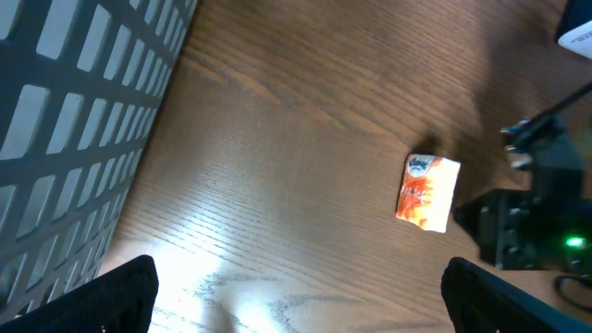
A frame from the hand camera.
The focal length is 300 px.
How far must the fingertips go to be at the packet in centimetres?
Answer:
25.6
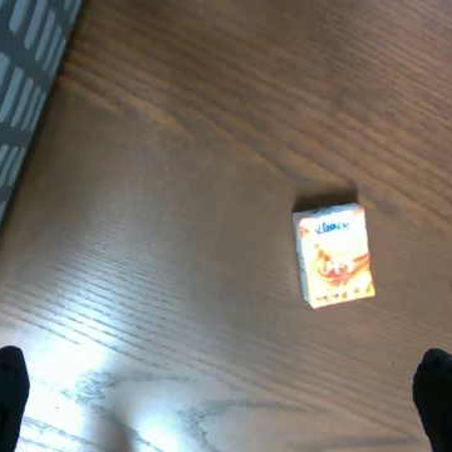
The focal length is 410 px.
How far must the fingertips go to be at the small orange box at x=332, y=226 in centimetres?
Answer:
23.7
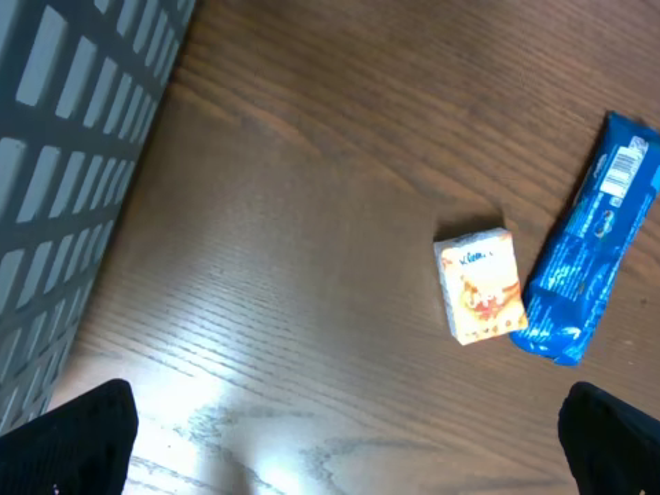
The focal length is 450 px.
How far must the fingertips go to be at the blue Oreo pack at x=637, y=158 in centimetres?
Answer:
32.3
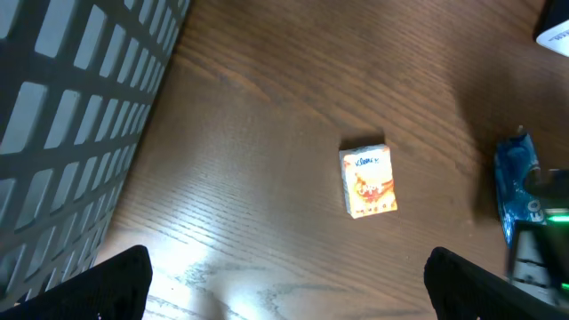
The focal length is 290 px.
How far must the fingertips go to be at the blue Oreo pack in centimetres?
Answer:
35.6
